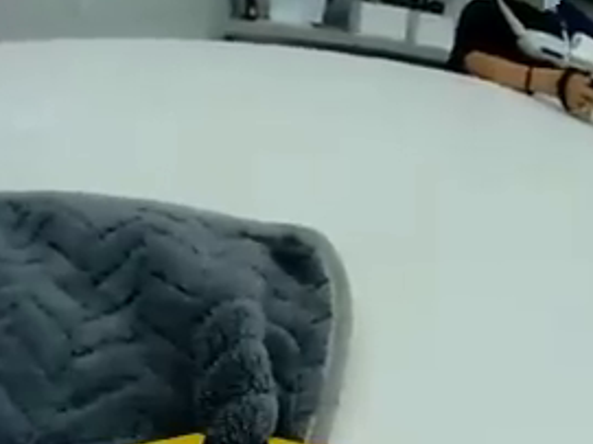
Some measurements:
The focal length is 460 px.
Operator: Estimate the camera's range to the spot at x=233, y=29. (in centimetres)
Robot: 191.4
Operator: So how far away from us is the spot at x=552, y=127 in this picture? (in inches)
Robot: 24.0
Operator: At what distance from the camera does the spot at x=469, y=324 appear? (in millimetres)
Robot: 187
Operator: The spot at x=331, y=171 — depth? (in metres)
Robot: 0.321
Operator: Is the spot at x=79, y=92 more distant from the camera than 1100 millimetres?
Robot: No.
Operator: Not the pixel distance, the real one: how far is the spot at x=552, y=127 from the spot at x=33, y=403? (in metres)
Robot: 0.706
